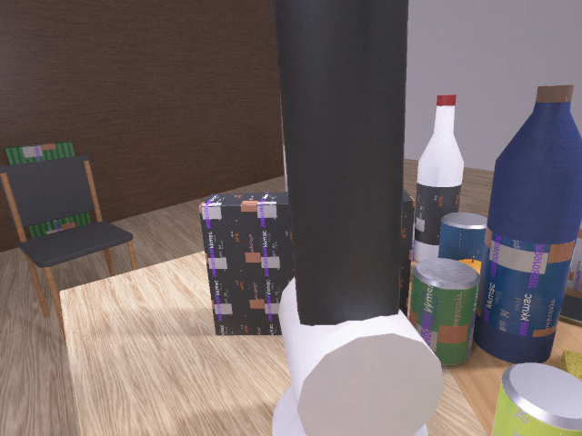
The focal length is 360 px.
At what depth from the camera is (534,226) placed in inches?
14.80

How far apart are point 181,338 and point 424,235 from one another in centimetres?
45.3

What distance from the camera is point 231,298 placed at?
0.48 meters

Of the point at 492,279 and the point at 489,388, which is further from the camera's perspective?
the point at 492,279

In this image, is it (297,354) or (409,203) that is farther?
(409,203)

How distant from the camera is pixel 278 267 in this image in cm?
46.6

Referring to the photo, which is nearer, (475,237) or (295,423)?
(295,423)

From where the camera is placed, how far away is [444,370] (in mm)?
426

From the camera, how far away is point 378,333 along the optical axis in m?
0.23

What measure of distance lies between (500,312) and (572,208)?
0.14 metres

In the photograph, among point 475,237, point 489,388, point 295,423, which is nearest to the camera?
point 295,423

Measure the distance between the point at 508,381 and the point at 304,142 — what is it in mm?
202

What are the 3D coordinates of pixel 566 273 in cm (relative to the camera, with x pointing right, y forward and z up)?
(29.9, 39.4, -6.1)

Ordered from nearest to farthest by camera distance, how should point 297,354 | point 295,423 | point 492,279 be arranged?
point 297,354 → point 295,423 → point 492,279

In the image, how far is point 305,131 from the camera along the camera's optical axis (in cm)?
21.6

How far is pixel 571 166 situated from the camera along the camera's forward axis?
35.1 centimetres

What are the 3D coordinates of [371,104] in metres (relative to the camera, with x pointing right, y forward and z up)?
(0.045, 0.204, 0.064)

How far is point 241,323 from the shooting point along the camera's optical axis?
0.50 metres

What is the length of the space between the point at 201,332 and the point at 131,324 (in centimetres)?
11.4

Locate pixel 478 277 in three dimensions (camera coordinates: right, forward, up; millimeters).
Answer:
(213, 411, -68)

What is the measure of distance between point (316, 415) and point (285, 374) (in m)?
0.19

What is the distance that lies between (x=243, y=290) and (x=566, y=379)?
13.58 inches

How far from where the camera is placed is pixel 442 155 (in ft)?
2.03
